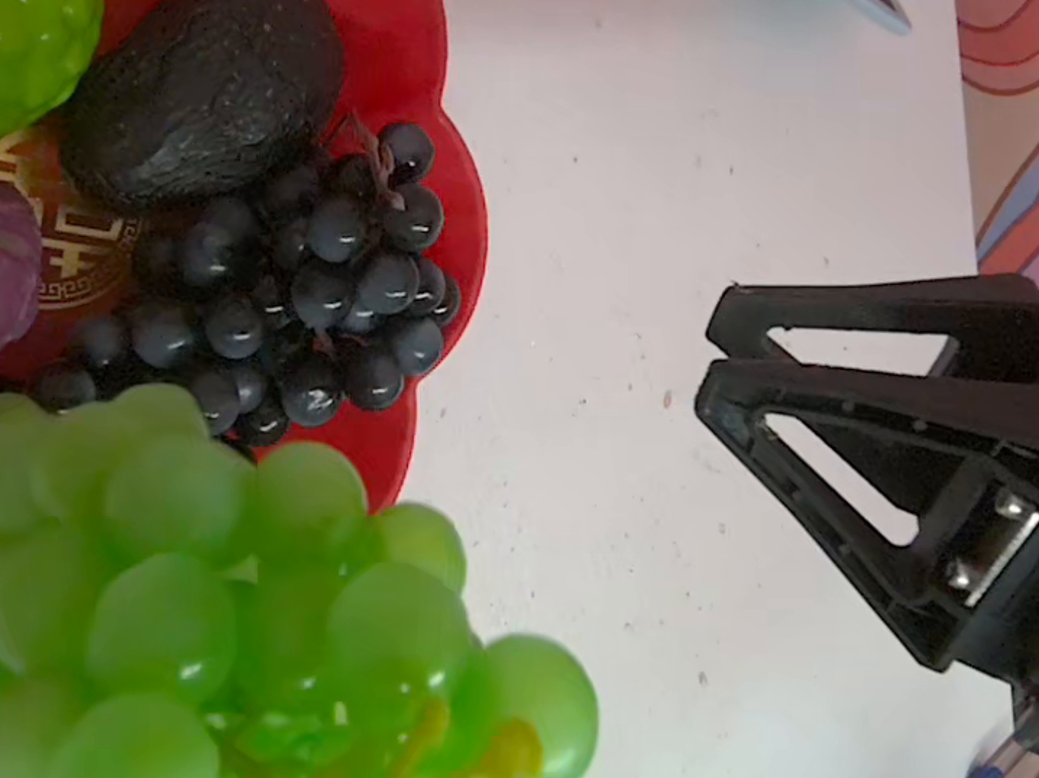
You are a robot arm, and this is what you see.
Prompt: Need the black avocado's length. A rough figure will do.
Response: 9 cm

